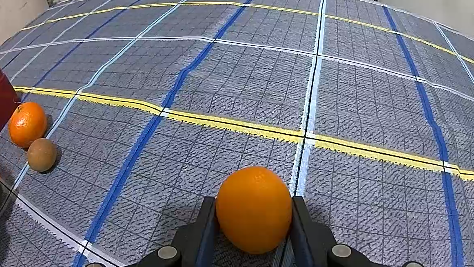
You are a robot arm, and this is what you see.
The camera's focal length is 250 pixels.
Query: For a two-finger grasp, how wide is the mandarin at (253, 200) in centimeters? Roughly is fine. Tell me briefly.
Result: Looks like 3 centimetres.
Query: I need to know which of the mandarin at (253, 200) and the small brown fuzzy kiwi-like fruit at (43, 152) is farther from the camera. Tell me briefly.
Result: The small brown fuzzy kiwi-like fruit is the farther one.
